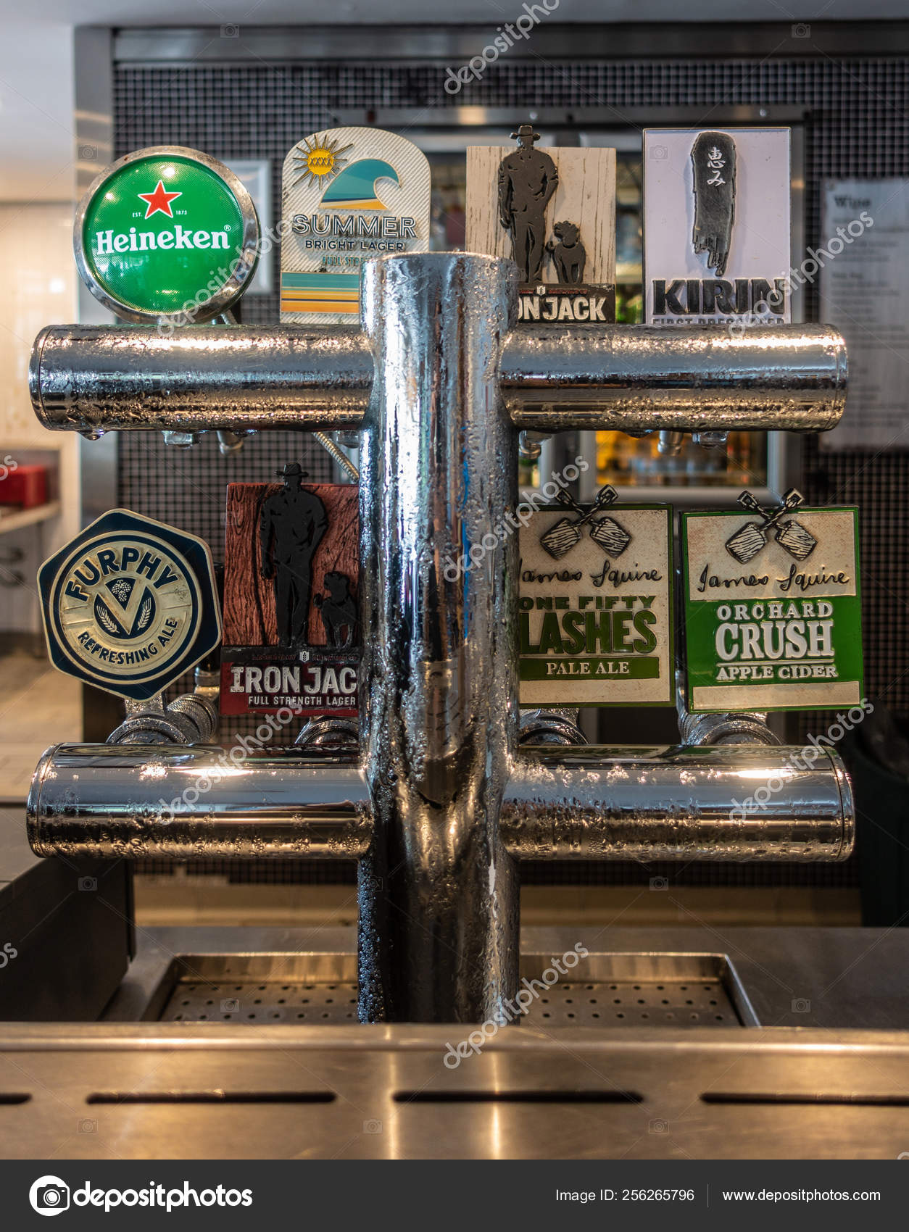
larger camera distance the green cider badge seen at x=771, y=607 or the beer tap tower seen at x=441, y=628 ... The green cider badge.
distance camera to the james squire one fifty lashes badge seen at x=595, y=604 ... 91.3 cm.
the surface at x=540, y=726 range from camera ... 92.9 cm.
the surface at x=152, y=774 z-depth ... 82.0 cm.
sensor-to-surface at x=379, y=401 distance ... 81.0 cm.
